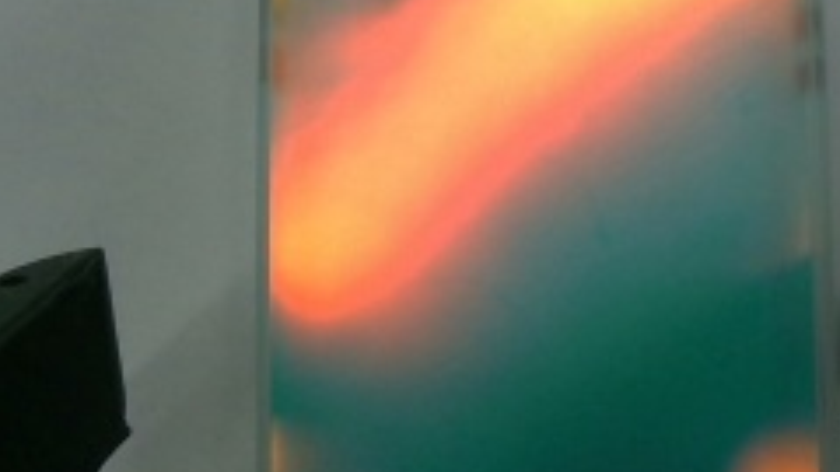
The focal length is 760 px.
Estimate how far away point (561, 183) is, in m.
0.109
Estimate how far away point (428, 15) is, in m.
0.113
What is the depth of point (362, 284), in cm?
11.1
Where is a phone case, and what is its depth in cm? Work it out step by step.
Pixel: (547, 99)
Opposite edges: (271, 216), (820, 216)
Size in pixels = 820 - 271 = 549 px
Real size ≈ 7.8 cm
Depth = focal length * real size / size in pixels = 760 * 7.8 / 549 = 10.8 cm
